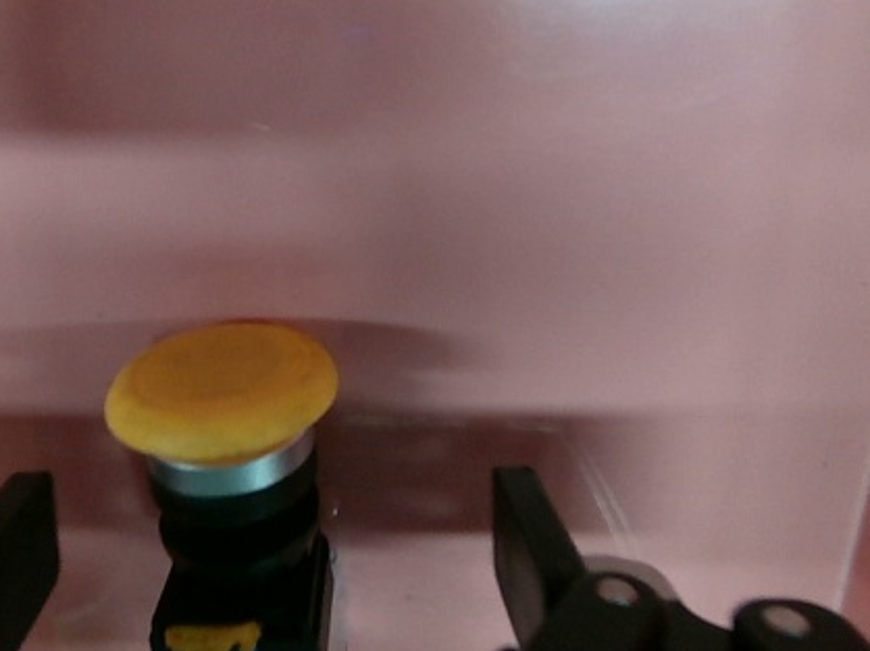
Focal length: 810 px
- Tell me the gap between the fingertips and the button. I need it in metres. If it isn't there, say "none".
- Roughly 0.041 m.
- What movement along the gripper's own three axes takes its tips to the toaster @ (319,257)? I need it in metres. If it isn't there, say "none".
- none
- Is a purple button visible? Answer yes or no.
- no
